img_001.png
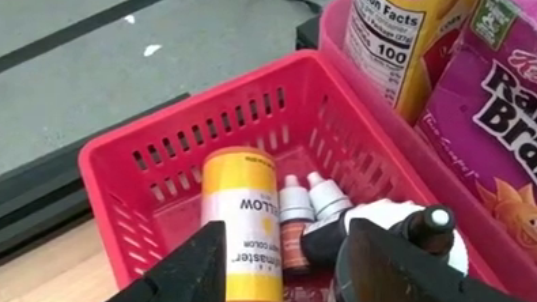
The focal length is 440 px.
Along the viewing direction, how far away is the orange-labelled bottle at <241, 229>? Maybe 175mm.
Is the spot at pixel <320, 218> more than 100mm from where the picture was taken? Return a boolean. True
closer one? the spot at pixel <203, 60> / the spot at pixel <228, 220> The spot at pixel <228, 220> is the nearer one.
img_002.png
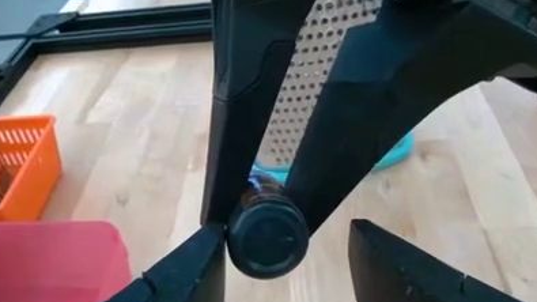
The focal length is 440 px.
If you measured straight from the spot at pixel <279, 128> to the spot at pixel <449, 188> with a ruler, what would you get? Estimated: 143mm.
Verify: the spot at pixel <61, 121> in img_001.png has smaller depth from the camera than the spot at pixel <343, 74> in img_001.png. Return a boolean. False
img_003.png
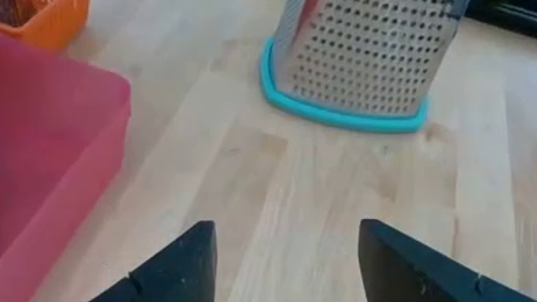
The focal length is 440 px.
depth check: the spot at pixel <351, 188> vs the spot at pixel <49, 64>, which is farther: The spot at pixel <351, 188>, I'd say.
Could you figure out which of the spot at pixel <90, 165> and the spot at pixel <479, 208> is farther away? The spot at pixel <479, 208> is further away.
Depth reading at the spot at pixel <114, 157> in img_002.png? Around 420mm.
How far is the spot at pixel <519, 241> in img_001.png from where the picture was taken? The camera is 151mm from the spot at pixel <519, 241> in img_001.png.
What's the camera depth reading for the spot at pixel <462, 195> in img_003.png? About 358mm from the camera.
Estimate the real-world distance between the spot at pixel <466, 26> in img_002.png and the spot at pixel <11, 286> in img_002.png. Looks like 345mm.
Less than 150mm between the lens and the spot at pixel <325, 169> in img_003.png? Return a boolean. False
